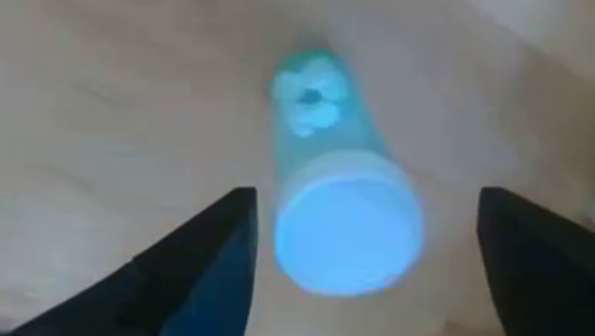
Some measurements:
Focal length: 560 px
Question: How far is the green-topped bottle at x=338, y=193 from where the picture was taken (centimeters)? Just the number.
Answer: 9.3

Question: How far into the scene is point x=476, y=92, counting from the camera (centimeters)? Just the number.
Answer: 15.2

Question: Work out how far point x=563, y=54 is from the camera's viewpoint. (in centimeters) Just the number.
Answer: 14.7

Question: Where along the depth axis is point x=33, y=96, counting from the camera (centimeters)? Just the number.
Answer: 14.7

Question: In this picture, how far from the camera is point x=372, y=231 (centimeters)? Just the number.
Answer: 9.7

